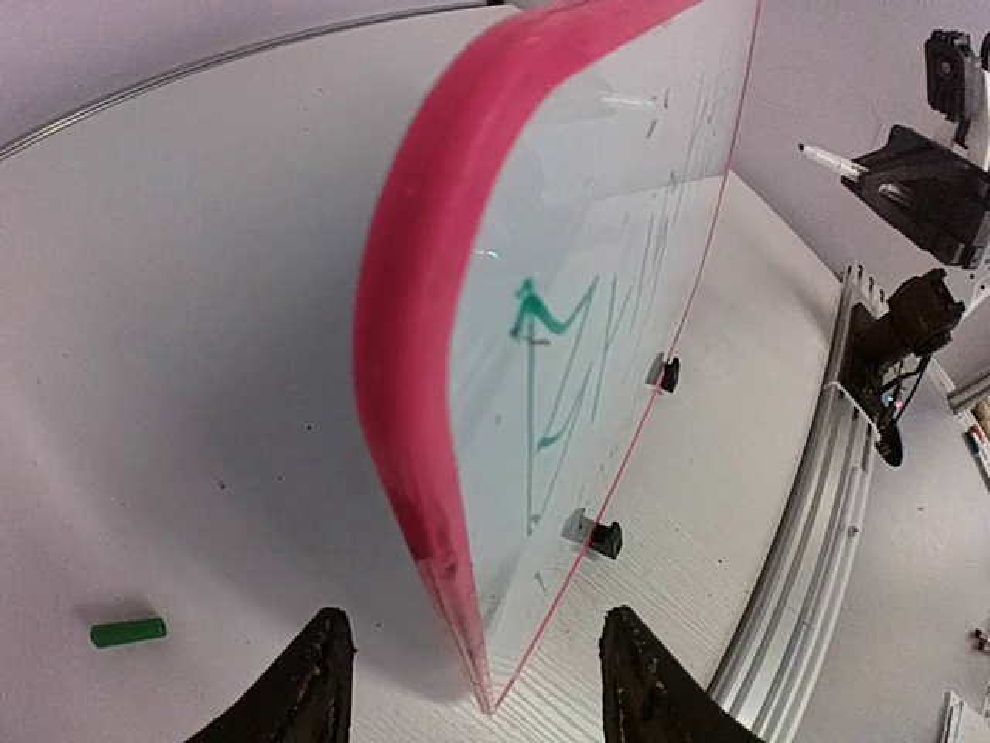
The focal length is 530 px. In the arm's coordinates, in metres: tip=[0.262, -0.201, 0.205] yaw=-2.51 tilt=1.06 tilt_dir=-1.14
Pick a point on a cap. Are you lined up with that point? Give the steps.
Cap: pixel (127, 632)
Going straight down, the gripper lands at: (360, 648)
Error right in the picture ≈ -0.129 m
Error up in the picture ≈ -0.012 m (as if seen from straight overhead; perspective puts the point's pixel above the landing spot)
Picture right, in the arm's axes = (cos(yaw), sin(yaw)) = (cos(-2.51), sin(-2.51)) = (-0.807, -0.590)
Picture up, in the arm's axes = (-sin(yaw), cos(yaw)) = (0.590, -0.807)
Move = error right × picture right + error up × picture up = -0.129 × (-0.807, -0.590) + (-0.012) × (0.590, -0.807) = (0.097, 0.086) m
Target = tip + move = (0.262, -0.201) + (0.097, 0.086) = (0.359, -0.115) m
Distance to move = √(0.097² + 0.086²) = 0.130 m
Lined up (within 0.02 m)? 0.130 ≥ 0.02, so no
